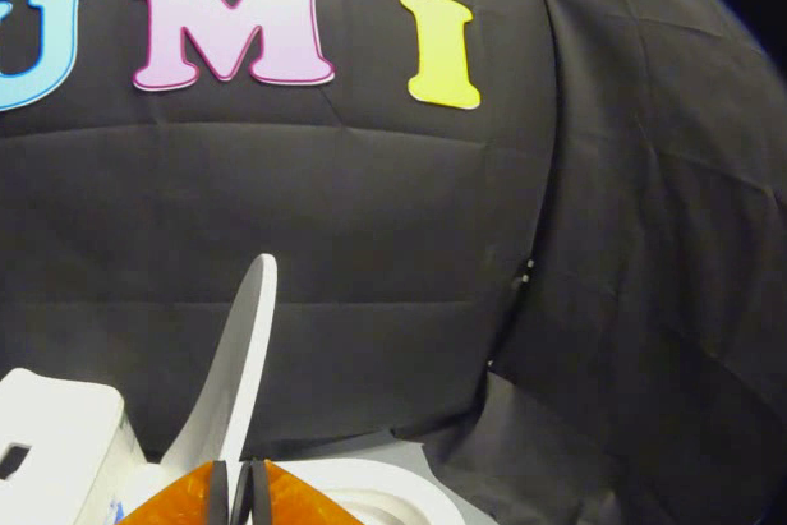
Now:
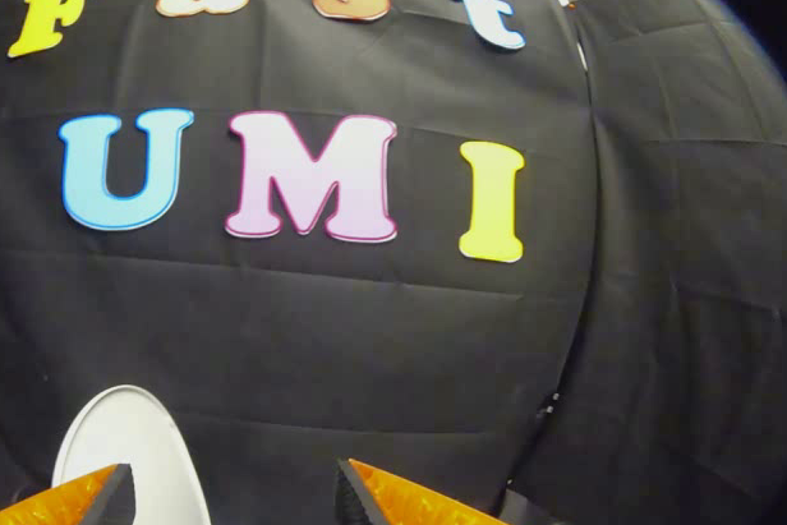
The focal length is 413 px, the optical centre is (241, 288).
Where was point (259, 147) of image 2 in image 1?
[167, 2]
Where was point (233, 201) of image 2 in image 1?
[140, 56]
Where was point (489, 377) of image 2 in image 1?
[456, 238]
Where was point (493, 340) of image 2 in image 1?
[456, 195]
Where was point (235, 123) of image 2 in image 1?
out of view
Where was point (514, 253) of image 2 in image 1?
[471, 100]
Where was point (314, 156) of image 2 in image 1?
[231, 4]
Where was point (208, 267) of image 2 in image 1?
[120, 129]
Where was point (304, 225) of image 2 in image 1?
[225, 71]
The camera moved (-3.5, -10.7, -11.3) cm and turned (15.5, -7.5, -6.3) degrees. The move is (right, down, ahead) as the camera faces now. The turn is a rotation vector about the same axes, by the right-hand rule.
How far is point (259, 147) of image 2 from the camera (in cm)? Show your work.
Match in image 1: (167, 2)
Lens distortion: too large to triangulate
Estimated depth ~ 87.2 cm
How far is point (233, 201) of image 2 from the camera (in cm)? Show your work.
Match in image 1: (140, 56)
Lens distortion: too large to triangulate
Estimated depth ~ 89.6 cm
